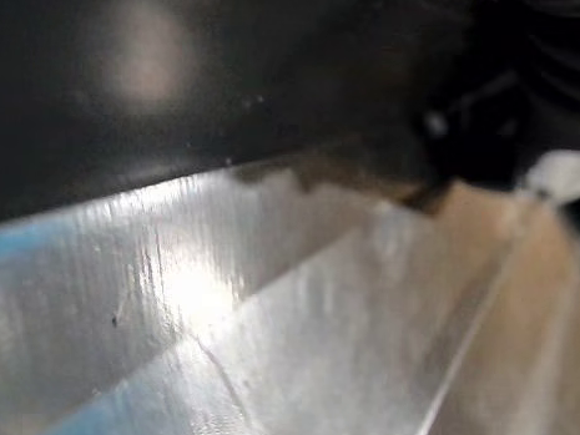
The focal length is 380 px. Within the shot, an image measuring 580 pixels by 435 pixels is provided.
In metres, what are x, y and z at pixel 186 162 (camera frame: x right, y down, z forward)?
(-0.022, -0.012, 0.082)

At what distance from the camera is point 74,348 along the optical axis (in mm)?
67

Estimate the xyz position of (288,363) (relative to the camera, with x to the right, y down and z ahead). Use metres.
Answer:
(0.000, 0.033, 0.088)

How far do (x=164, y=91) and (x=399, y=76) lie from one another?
0.05 metres

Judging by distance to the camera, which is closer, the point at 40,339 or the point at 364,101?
the point at 40,339

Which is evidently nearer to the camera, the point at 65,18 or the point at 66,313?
the point at 65,18

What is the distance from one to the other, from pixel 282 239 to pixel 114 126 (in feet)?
0.15

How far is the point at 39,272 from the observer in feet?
0.22

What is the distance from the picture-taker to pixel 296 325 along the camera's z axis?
92mm

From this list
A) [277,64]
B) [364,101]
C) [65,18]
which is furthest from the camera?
[364,101]

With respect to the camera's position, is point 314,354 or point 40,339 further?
point 314,354

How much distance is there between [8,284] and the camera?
0.07m

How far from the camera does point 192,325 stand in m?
0.08

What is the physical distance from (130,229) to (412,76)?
2.79 inches

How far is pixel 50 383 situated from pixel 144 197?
3.6 centimetres

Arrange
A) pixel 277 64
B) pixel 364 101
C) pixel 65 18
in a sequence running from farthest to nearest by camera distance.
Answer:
pixel 364 101 → pixel 277 64 → pixel 65 18

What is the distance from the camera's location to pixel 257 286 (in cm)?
8.9

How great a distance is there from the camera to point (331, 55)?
0.219 ft

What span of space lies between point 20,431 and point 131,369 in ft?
0.06

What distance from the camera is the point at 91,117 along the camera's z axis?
6.0 centimetres

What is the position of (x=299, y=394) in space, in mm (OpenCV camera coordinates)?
(3, 40, 88)

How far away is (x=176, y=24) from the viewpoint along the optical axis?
0.166ft
